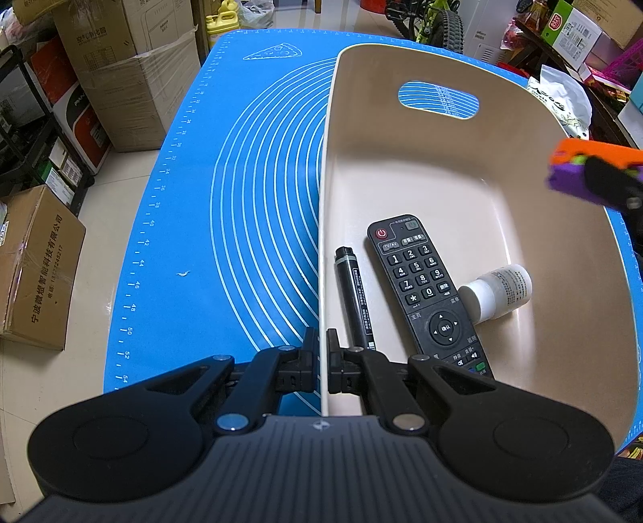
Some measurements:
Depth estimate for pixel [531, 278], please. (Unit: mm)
That's 228 millimetres.

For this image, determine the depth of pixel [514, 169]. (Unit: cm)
Approximately 24.8 centimetres.

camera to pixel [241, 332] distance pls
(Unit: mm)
Close to 208 millimetres.

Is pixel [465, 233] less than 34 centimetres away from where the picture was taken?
Yes.

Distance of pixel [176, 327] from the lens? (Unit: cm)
20.5 centimetres.

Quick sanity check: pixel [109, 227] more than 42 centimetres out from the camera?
Yes.

